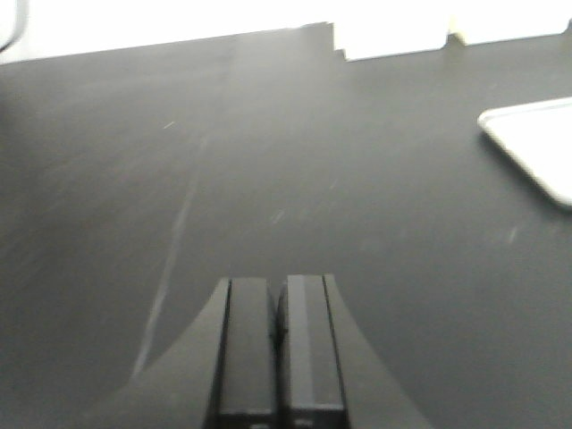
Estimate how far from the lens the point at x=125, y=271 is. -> It's roughly 33.0 centimetres from the lens.
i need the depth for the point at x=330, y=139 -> 44.9 centimetres from the camera.
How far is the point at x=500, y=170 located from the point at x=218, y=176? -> 24.7 centimetres or so.
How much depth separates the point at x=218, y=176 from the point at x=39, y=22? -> 36.4 centimetres.
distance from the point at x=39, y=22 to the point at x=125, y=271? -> Around 65.9 centimetres, point to point.
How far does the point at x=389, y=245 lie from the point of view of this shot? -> Looks like 31.5 centimetres.
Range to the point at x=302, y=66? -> Looks like 62.5 centimetres.
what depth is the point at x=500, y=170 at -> 36.8 centimetres or so.
